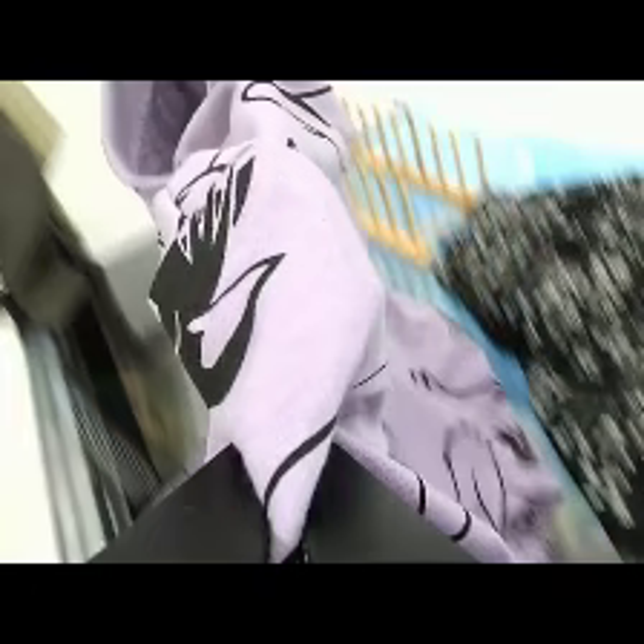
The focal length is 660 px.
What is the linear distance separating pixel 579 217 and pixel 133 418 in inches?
21.03

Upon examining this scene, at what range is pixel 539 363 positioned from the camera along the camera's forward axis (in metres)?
0.525

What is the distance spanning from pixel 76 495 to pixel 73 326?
1.201 feet

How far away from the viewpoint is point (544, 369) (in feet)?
1.705

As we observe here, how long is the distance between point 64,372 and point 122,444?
7.09 inches

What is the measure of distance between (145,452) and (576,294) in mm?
482

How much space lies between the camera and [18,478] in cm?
71.6

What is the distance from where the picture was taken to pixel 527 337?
21.08 inches

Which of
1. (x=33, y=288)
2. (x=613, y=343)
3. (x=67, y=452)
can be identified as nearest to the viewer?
(x=613, y=343)

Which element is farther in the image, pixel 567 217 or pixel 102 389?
pixel 102 389

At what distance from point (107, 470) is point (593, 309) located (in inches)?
20.14

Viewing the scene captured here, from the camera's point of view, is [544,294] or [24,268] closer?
[544,294]

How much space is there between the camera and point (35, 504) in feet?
2.221

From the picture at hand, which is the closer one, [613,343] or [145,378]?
[613,343]

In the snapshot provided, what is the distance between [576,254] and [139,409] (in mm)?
519

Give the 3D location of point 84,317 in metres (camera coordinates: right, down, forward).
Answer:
(-0.297, -0.061, 1.006)

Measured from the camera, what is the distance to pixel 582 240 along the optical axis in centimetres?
53.4

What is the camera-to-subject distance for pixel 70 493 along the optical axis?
69.9 centimetres

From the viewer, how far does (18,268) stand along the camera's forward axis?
1.023m

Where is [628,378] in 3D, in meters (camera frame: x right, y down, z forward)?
(0.251, 0.015, 0.476)

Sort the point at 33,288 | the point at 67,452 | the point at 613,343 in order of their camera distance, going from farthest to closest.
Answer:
the point at 33,288 → the point at 67,452 → the point at 613,343

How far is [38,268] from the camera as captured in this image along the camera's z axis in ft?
3.409

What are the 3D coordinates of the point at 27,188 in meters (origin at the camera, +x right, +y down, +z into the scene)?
(-0.363, -0.244, 0.951)
